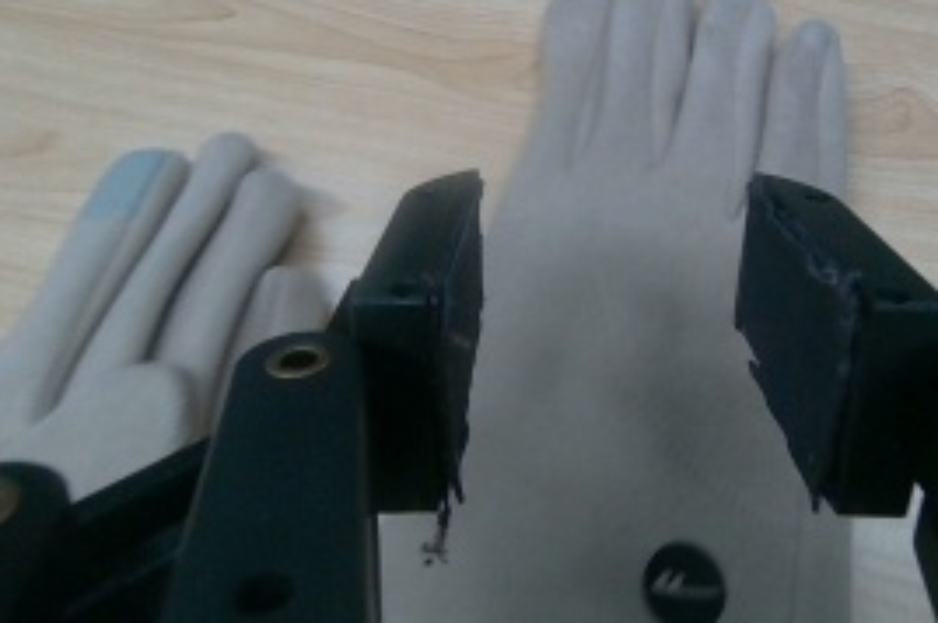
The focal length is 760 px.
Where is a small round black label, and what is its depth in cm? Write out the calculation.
Location: (680, 579)
Opposite edges: (645, 582), (722, 582)
Span in pixels = 722 − 645 = 77 px
Physical span ≈ 1.4 cm
Distance = focal length × physical span ÷ span in pixels = 760 × 1.4 ÷ 77 = 13.8 cm
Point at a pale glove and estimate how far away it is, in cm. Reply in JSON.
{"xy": [92, 393], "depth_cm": 15.6}
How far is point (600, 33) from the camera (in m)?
0.219
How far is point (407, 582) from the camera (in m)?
0.140
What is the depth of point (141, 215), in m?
0.189
